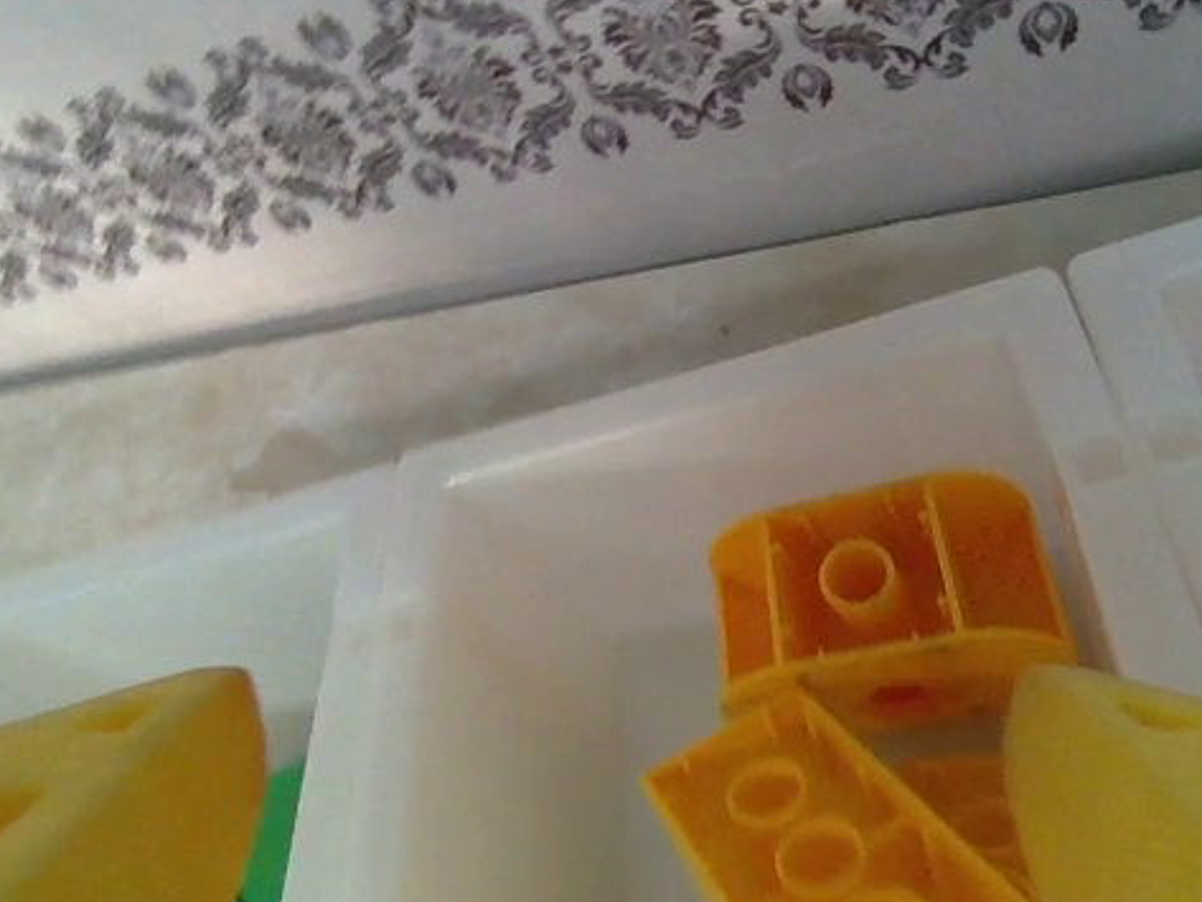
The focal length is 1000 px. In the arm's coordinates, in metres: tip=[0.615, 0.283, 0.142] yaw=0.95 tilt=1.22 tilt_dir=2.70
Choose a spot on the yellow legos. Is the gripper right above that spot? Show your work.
Yellow legos: pixel (885, 585)
Where the gripper would land: (842, 883)
Offset right in the image: about 0.013 m
Offset up in the image: about 0.047 m
Image right, in the arm's axes = (cos(yaw), sin(yaw)) = (cos(0.95), sin(0.95)) = (0.582, 0.813)
Image up, in the arm's axes = (-sin(yaw), cos(yaw)) = (-0.813, 0.582)
Move = offset right * image right + offset up * image up = 0.013 * (0.582, 0.813) + 0.047 * (-0.813, 0.582) = (-0.031, 0.038) m
Goal = tip + move = (0.615, 0.283) + (-0.031, 0.038) = (0.584, 0.321) m
Distance to move = sqrt((-0.031)^2 + 0.038^2) = 0.049 m
Lined up (within 0.02 m)? 0.049 >= 0.02, so no
